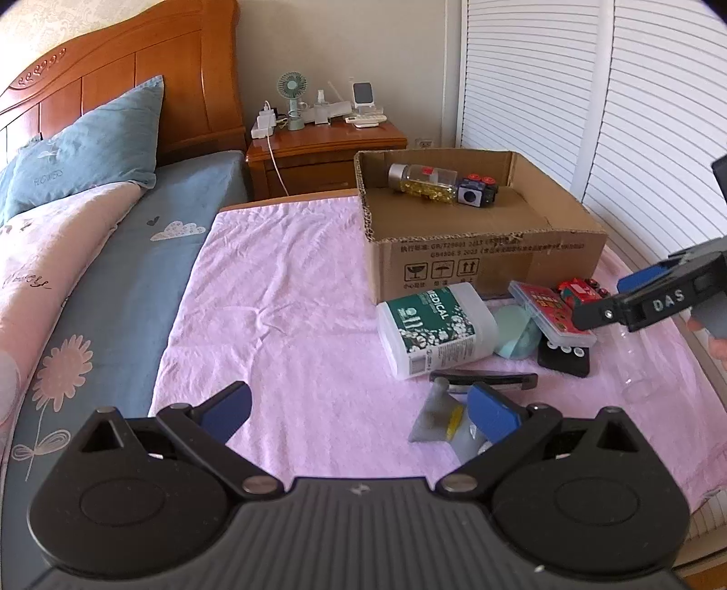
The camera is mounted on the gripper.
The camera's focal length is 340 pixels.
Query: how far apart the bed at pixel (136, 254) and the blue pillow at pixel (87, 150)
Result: around 51.0 cm
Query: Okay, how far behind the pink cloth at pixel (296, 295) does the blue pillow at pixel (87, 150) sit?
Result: around 33.6 cm
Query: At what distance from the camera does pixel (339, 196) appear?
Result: around 48.7 cm
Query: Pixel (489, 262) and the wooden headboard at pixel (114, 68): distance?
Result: around 132.4 cm
